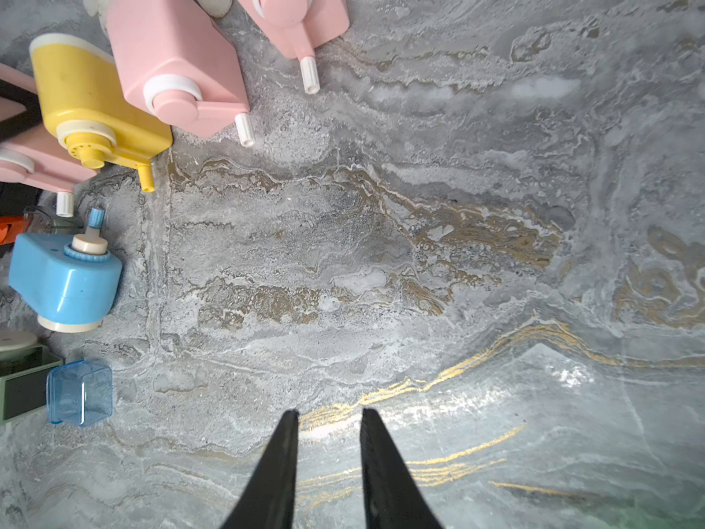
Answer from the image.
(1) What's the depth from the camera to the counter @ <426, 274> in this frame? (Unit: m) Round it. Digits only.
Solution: 0.20
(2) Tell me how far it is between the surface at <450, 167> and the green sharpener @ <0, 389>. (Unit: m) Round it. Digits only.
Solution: 0.45
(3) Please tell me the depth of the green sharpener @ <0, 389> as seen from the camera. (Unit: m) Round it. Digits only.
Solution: 0.27
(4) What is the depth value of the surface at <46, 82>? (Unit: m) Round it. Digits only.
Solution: 0.19
